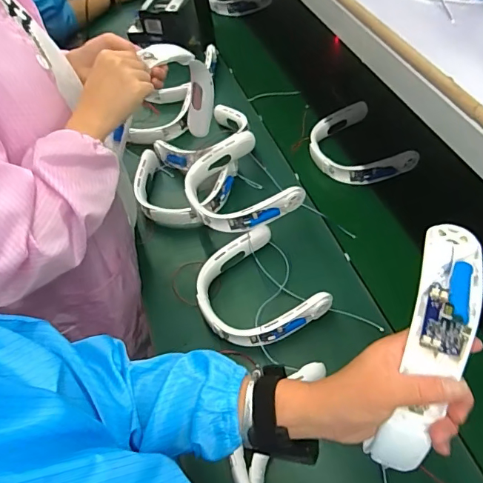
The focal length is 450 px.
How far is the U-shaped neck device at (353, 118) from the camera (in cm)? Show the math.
Edge pixels: (325, 116), (391, 178)
Physical size ≈ 22.6 cm
Apparent size = √((391 - 325)² + (178 - 116)²) = 91 px
Distance = focal length · physical size / apparent size = 450 · 22.6 / 91 = 111.8 cm
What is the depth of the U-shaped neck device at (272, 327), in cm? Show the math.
Edge pixels: (218, 249), (294, 332)
Physical size ≈ 21.6 cm
Apparent size = √((294 - 218)² + (332 - 249)²) = 113 px
Distance = focal length · physical size / apparent size = 450 · 21.6 / 113 = 86.0 cm
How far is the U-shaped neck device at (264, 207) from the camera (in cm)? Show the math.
Edge pixels: (184, 179), (305, 197)
Physical size ≈ 26.3 cm
Apparent size = √((305 - 184)² + (197 - 179)²) = 122 px
Distance = focal length · physical size / apparent size = 450 · 26.3 / 122 = 97.0 cm
